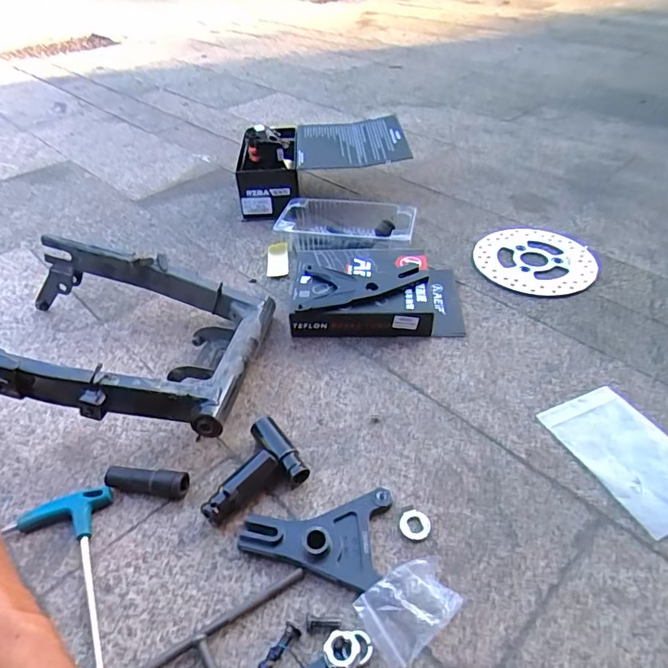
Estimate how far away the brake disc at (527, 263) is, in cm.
74.8
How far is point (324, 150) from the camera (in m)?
0.845
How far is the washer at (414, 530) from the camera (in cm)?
45.3
